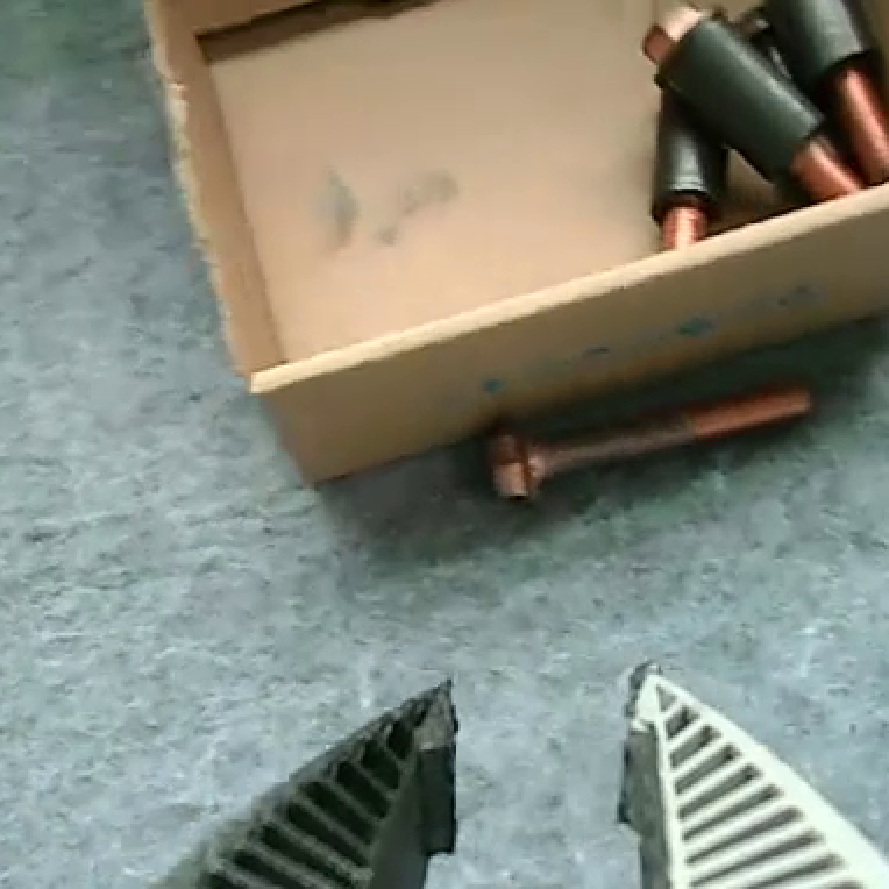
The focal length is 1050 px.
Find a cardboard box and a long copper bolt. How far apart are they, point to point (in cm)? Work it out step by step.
Cardboard box: at (415, 180), depth: about 26.4 cm
Long copper bolt: at (524, 464), depth: about 22.8 cm
Gap in the image plane: about 7.9 cm
Depth gap = 26.4 - 22.8 = 3.6 cm
Straight-line distance = sqrt(gap in the image plane^2 + depth gap^2) = sqrt(7.9^2 + 3.6^2) = 8.7 cm
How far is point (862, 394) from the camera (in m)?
0.24
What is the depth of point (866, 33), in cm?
23.2
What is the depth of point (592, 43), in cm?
27.3
